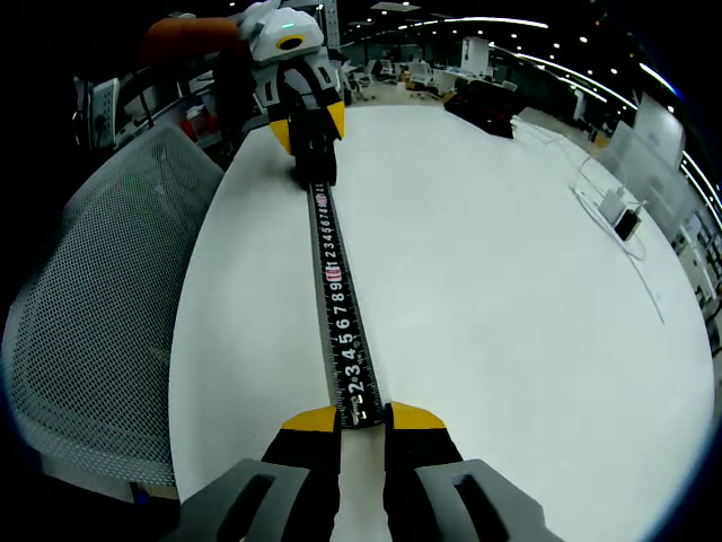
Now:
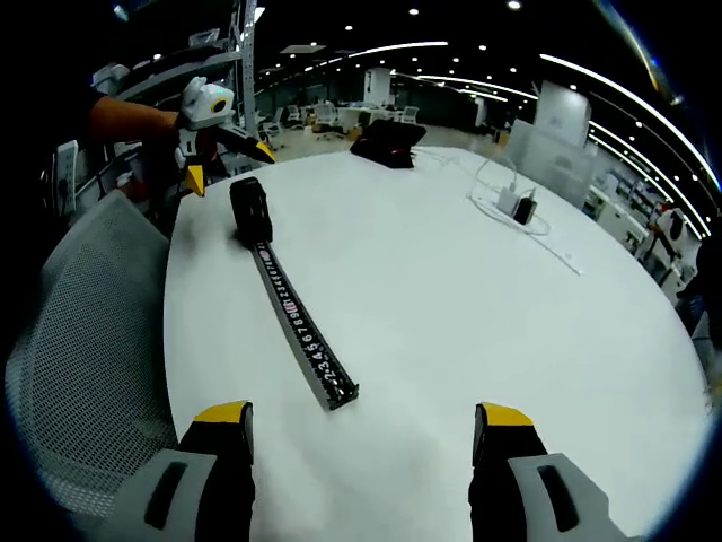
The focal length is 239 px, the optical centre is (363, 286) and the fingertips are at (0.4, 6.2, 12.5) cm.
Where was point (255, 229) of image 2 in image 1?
[314, 168]
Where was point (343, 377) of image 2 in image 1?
[373, 395]
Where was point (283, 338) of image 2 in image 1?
[315, 311]
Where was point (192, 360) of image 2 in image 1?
[205, 316]
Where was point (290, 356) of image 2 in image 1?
[316, 339]
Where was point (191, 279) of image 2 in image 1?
[233, 217]
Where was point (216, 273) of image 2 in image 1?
[265, 213]
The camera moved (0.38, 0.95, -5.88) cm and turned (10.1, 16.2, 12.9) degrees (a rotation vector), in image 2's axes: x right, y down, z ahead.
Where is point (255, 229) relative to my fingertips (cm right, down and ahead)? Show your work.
In image 1: (314, 168)
Lens distortion: too large to triangulate
Depth by eye ≈ 29.1 cm
Right of the camera ≈ -14.4 cm
Down from the camera ≈ -7.5 cm
Offset = (right, down, depth) - fingertips = (-14.4, -7.5, 29.1) - (0.4, 6.2, 12.5) = (-14.8, -13.7, 16.6) cm
Between the fingers? no
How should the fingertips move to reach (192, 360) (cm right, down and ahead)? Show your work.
In image 1: (205, 316)
Lens distortion: too large to triangulate
Depth by eye ≈ 16.9 cm
Right of the camera ≈ -15.5 cm
Down from the camera ≈ 6.8 cm
Offset = (right, down, depth) - fingertips = (-15.5, 6.8, 16.9) - (0.4, 6.2, 12.5) = (-15.9, 0.6, 4.4) cm
Between the fingers? no
